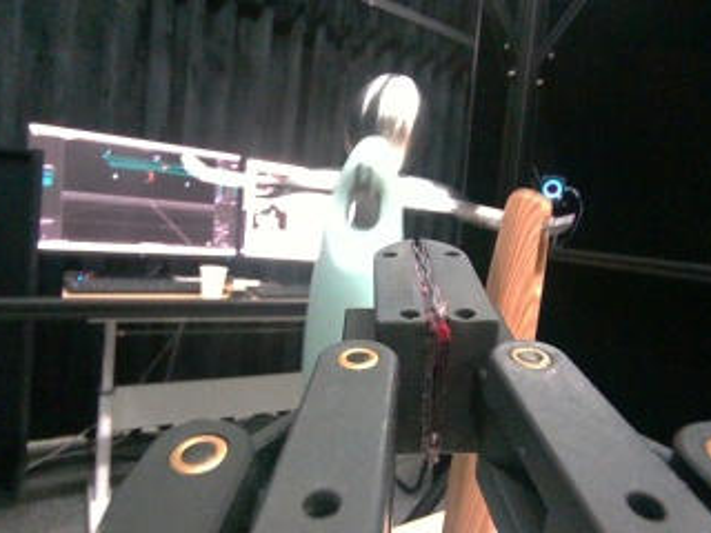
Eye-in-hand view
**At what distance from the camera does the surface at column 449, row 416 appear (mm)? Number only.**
86

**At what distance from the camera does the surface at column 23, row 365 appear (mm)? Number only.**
1400

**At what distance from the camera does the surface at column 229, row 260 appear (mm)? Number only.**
1669

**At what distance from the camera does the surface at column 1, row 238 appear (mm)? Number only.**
1331

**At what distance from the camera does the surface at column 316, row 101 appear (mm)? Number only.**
2126

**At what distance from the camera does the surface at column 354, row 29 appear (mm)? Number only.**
2175

